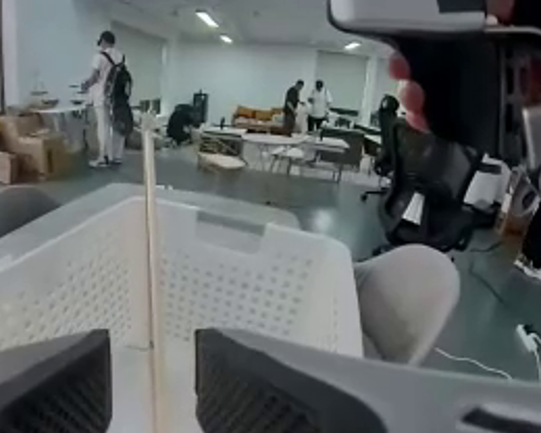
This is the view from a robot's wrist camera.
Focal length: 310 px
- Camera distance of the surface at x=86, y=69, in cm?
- Approximately 379.5 cm.
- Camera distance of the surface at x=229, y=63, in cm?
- Approximately 673.7 cm.
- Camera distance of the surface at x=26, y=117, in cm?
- Approximately 260.2 cm.
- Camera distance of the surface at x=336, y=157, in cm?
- Approximately 452.9 cm.
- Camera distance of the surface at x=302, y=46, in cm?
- Approximately 661.6 cm.
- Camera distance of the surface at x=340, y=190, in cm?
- Approximately 425.3 cm.
